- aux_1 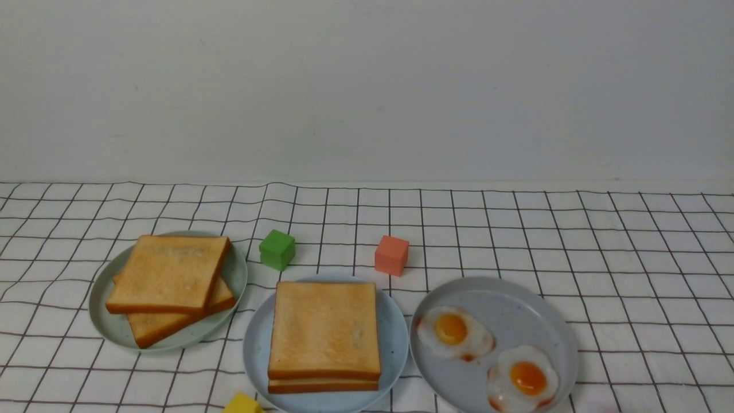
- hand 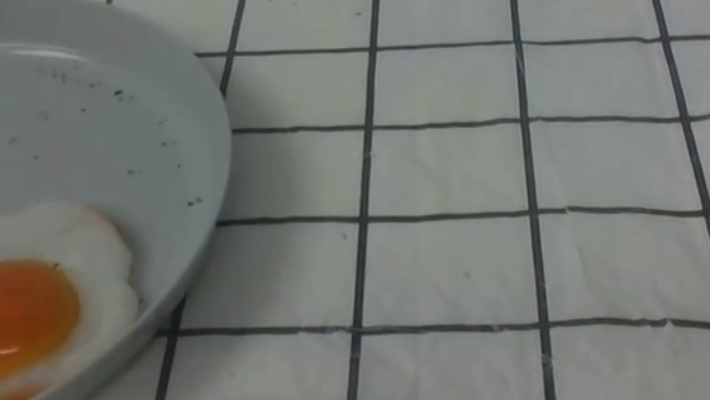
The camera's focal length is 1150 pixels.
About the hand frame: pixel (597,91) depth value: 0.352m
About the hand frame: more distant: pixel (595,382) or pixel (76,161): pixel (76,161)
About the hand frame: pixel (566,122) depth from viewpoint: 0.344m
